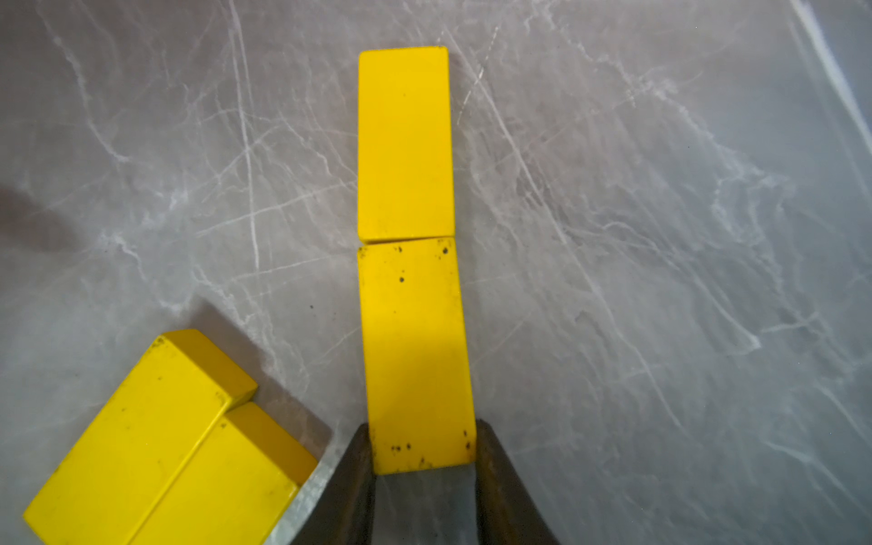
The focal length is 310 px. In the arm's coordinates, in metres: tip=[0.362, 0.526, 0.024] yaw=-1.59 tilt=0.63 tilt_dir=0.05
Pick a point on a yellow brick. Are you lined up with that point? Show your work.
Yellow brick: at (414, 349)
Spot straight below the gripper: (428, 440)
Offset right in the picture ≈ -0.004 m
Offset up in the picture ≈ 0.026 m
Picture right, in the arm's axes = (cos(yaw), sin(yaw)) = (cos(-1.59), sin(-1.59)) = (-0.019, -1.000)
Picture up, in the arm's axes = (-sin(yaw), cos(yaw)) = (1.000, -0.019)
Move = offset right × picture right + offset up × picture up = -0.004 × (-0.019, -1.000) + 0.026 × (1.000, -0.019) = (0.026, 0.004) m
Goal = tip + move = (0.362, 0.526) + (0.026, 0.004) = (0.388, 0.530) m
Distance to move = √(0.026² + 0.004²) = 0.026 m
Lined up (within 0.02 m)? 0.026 ≥ 0.02, so no
